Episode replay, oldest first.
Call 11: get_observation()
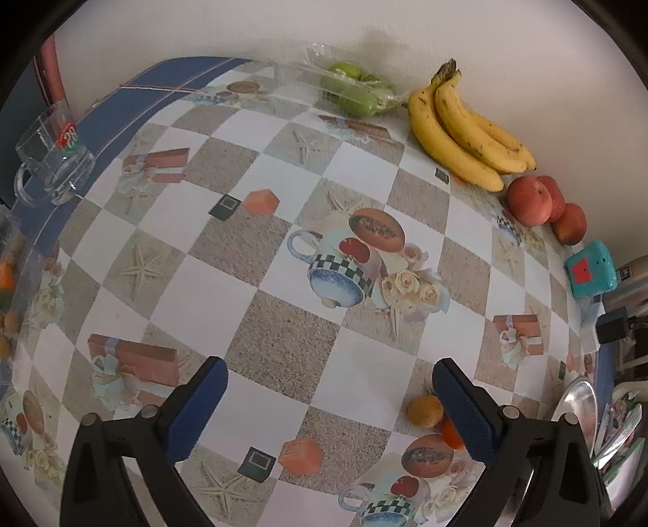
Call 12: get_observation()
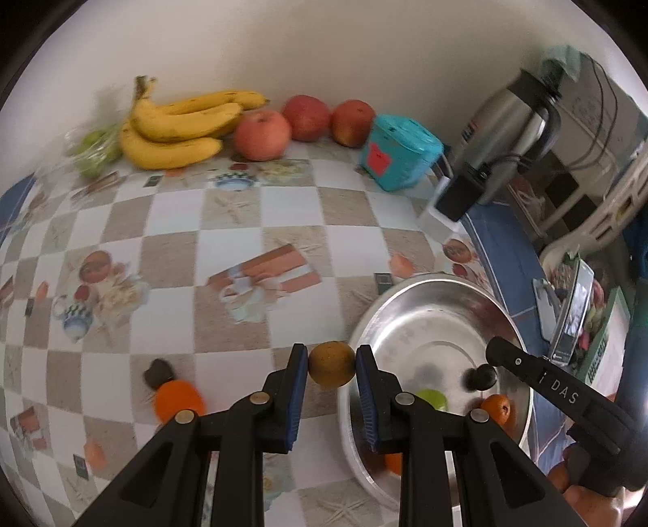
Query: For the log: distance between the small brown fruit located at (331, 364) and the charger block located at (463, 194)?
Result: 24.3 centimetres
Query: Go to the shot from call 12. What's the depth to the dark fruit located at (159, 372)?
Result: 14.5 centimetres
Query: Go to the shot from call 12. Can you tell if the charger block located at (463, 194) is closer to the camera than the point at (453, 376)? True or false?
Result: false
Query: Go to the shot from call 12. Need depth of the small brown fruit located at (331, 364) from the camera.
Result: 11.4 centimetres
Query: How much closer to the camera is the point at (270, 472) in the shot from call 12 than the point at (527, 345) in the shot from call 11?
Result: 5.9 centimetres
